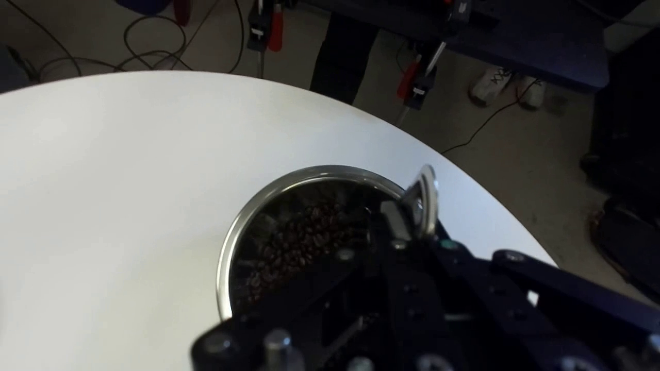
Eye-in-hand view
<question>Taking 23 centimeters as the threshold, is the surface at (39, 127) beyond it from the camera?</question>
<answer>yep</answer>
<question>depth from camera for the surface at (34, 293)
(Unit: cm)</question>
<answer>33.5 centimeters or so.</answer>
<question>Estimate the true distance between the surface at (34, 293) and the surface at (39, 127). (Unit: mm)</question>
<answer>Best guess: 172 millimeters.</answer>
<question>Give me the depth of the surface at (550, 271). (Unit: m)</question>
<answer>0.114 meters.</answer>
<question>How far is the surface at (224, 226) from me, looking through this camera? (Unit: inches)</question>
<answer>Roughly 15.2 inches.</answer>
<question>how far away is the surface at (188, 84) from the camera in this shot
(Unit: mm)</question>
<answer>443 millimeters, roughly.</answer>
